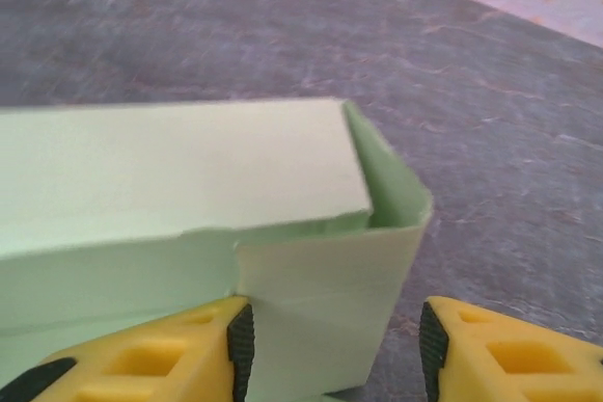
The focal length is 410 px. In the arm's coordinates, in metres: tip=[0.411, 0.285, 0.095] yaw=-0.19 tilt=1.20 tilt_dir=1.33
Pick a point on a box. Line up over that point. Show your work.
Box: at (177, 165)
Where the gripper would land: (317, 380)
Error right in the picture ≈ -0.038 m
Error up in the picture ≈ 0.022 m
Picture right, in the arm's axes = (cos(yaw), sin(yaw)) = (cos(-0.19), sin(-0.19)) = (0.982, -0.189)
Picture up, in the arm's axes = (-sin(yaw), cos(yaw)) = (0.189, 0.982)
Move = error right × picture right + error up × picture up = -0.038 × (0.982, -0.189) + 0.022 × (0.189, 0.982) = (-0.033, 0.029) m
Goal = tip + move = (0.411, 0.285) + (-0.033, 0.029) = (0.378, 0.314) m
Distance to move = √((-0.033)² + 0.029²) = 0.044 m
Lined up already (within 0.02 m)? 0.044 ≥ 0.02, so no
